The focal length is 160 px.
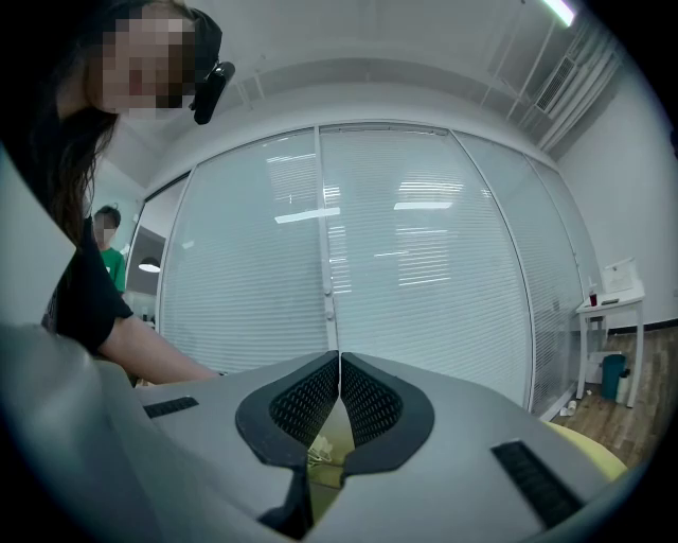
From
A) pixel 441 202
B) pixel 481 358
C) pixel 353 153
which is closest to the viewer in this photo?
pixel 481 358

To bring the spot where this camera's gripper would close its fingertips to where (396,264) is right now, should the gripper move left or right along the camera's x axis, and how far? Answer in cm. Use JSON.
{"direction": "right", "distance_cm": 24.7}

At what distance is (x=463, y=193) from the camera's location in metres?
0.754

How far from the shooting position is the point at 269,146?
894 mm

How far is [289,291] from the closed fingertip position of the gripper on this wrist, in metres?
0.606

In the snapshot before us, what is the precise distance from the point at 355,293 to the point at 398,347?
11.28 inches

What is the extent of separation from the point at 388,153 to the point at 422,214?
0.480 meters

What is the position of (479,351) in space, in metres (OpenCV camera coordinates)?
(0.635, 0.365, 0.563)

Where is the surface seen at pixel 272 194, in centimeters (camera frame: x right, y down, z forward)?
(-37.6, -42.5, 79.1)

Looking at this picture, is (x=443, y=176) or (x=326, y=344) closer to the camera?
(x=326, y=344)

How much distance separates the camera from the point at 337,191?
781 millimetres

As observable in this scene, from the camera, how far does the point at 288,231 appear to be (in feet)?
2.409

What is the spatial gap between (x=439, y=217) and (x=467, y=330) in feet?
1.828

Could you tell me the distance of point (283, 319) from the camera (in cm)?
64.5

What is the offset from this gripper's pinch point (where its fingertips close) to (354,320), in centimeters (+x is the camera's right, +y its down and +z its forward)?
(5.8, 14.3, 52.8)

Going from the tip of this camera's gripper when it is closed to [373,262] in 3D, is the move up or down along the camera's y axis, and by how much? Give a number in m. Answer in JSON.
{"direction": "up", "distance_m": 0.096}

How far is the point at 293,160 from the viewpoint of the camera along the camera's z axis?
844 mm

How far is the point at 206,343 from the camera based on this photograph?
62.3 cm

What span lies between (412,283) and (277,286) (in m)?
0.589

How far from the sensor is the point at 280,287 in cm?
67.7

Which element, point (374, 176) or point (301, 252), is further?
point (374, 176)

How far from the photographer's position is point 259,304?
0.662 meters

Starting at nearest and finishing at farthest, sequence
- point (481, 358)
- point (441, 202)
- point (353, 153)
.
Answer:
point (481, 358), point (441, 202), point (353, 153)

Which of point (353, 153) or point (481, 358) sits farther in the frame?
point (353, 153)

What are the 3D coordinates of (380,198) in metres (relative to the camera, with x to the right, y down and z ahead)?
(0.198, -0.372, 0.762)

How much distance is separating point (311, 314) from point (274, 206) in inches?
22.84

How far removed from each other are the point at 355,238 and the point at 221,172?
1068 millimetres
